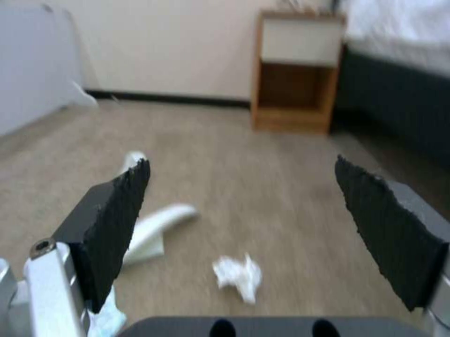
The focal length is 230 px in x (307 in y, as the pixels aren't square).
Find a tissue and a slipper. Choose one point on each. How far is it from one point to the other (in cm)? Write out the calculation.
Tissue: pixel (239, 275), depth: about 50.8 cm
Slipper: pixel (156, 227), depth: about 56.9 cm
Offset across the image: about 21.4 cm
Depth offset = 56.9 - 50.8 = 6.1 cm
Total distance = sqrt(offset across the image^2 + depth offset^2) = sqrt(21.4^2 + 6.1^2) = 22.3 cm
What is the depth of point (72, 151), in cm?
96.7
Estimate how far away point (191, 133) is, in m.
1.17
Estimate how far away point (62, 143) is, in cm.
101.4
